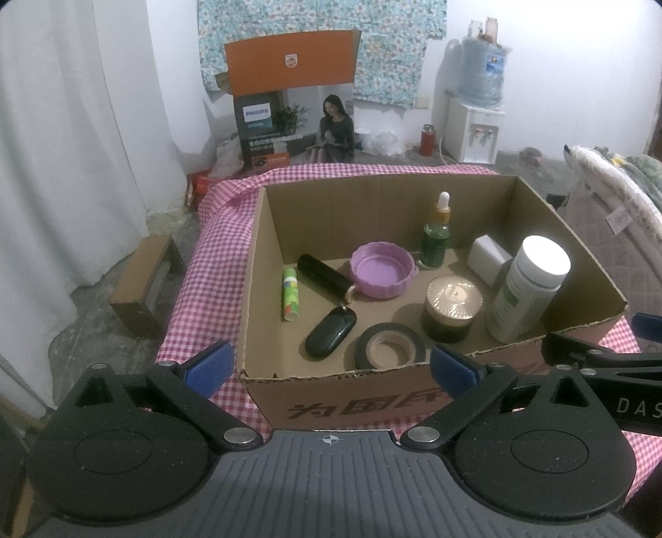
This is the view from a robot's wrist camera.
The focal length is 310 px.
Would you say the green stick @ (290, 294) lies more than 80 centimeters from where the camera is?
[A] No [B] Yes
A
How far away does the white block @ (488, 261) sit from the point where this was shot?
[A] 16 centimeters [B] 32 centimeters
B
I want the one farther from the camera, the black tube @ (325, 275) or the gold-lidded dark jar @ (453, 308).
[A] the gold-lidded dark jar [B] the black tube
B
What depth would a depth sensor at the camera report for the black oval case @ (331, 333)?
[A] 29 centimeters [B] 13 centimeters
A
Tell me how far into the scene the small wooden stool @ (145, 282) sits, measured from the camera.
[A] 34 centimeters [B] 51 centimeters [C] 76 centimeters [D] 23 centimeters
C
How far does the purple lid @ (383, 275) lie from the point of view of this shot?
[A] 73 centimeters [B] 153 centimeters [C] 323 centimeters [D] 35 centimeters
D
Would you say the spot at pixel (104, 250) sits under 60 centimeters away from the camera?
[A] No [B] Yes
A
